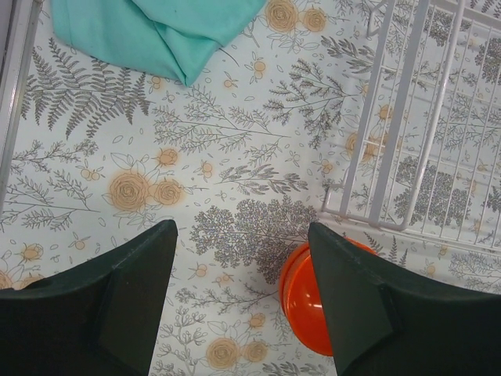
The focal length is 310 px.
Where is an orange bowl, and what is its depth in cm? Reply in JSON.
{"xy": [298, 289], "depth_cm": 32.5}
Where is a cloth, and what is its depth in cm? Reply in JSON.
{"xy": [178, 33], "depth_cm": 30.6}
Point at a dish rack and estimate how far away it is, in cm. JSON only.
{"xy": [427, 86], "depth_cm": 39.4}
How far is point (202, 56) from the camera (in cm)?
31.8
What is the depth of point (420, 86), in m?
0.39
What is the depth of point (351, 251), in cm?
10.3
